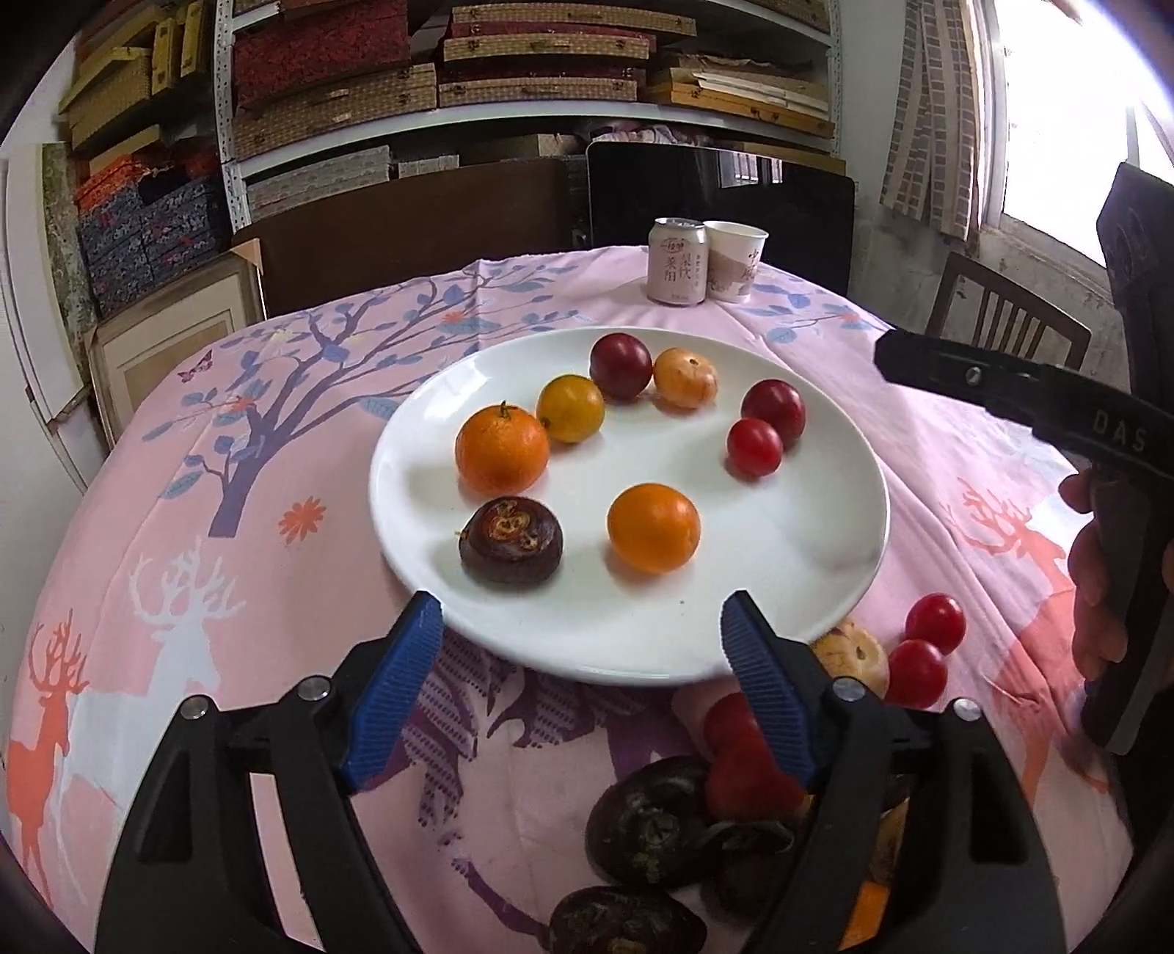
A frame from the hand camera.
Q1. Considering the gripper fingers open to 4 inches, is the dark brown fruit near (511, 544) narrow enough to fit between them?
A1. Yes

Q2. On screen, must the dark brown fruit near (511, 544) move down or up to reach the paper cup?
A2. Up

Q3. compared to the white plate near (800, 538), is the paper cup farther from or closer to the camera?
A3. Farther

Q4. Horizontal centring check: should the white plate near (800, 538) move left or right, with the camera held still?
A4. Left

Q5. Which direction on screen, down or up, brings the paper cup to the cherry tomato near (752, 442)?
A5. Down

Q6. What vertical direction in the picture is the paper cup from the white plate near (800, 538), up or down?
A6. Up

Q7. From the camera's view, to reach the cherry tomato near (752, 442), which way must the dark brown fruit near (511, 544) travel horizontally?
A7. Right

